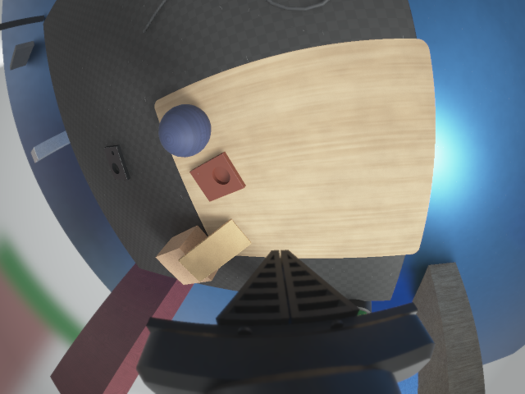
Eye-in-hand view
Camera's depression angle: 53°
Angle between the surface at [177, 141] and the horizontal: 21°
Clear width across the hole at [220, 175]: 3 cm
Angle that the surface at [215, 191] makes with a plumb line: 90°
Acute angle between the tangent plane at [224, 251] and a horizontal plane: 38°
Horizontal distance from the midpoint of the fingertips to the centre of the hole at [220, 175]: 13 cm
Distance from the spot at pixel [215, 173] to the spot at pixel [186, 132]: 10 cm
